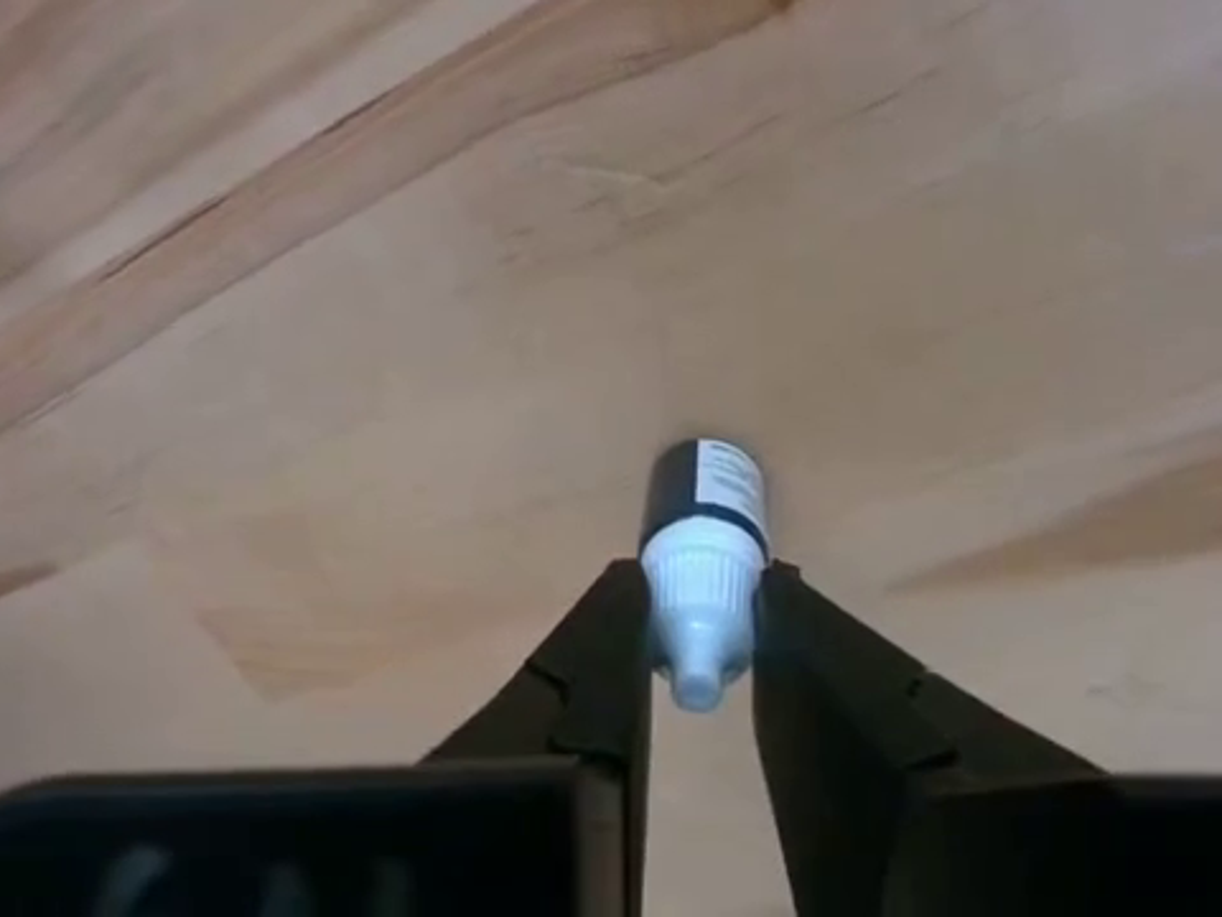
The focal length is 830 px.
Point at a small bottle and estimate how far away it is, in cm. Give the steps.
Location: (706, 556)
Endpoints: (647, 575), (759, 575)
Span in pixels = 759 − 647 = 112 px
Physical span ≈ 1.4 cm
Depth = focal length × physical span ÷ span in pixels = 830 × 1.4 ÷ 112 = 10.4 cm
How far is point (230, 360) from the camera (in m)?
0.14
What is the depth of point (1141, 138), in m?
0.11
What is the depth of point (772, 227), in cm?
11.8
